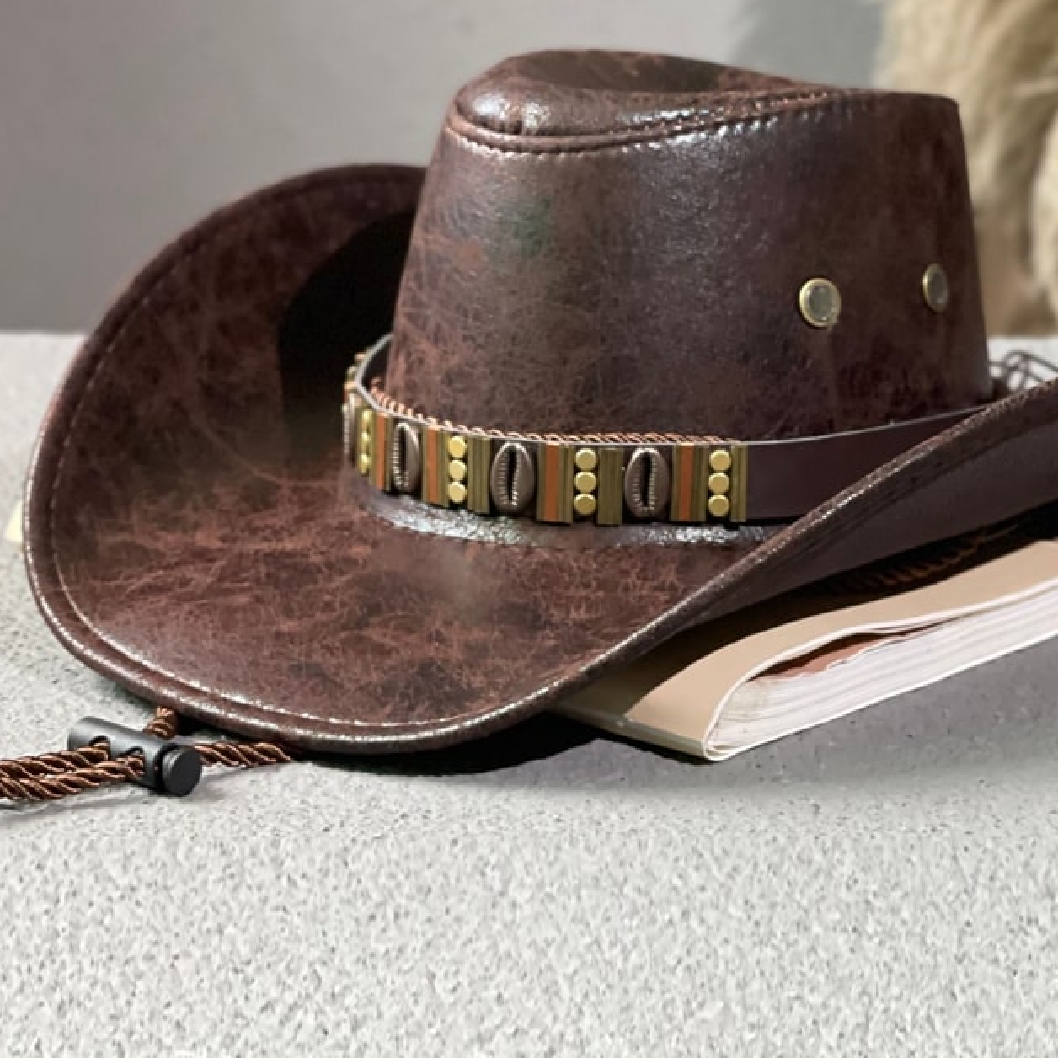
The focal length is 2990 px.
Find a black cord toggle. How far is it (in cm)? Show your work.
Position in the image: (152, 748)
Endpoints: (73, 725), (199, 777)
Apparent span = √((199 - 73)² + (777 - 725)²) = 136 px
Real span ≈ 3.3 cm
Depth = focal length × real span / apparent span = 2990 × 3.3 / 136 = 72.6 cm
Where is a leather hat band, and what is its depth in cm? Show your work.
Position in the image: (605, 464)
Endpoints: (347, 454), (969, 413)
Apparent span = √((969 - 347)² + (454 - 413)²) = 623 px
Real span ≈ 16.7 cm
Depth = focal length × real span / apparent span = 2990 × 16.7 / 623 = 80.1 cm
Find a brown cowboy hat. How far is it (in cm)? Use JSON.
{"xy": [556, 406], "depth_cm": 80.4}
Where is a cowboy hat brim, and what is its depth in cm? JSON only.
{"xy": [462, 603], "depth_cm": 79.0}
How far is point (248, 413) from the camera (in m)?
0.908
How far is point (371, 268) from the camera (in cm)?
95.6
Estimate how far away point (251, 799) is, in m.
0.721
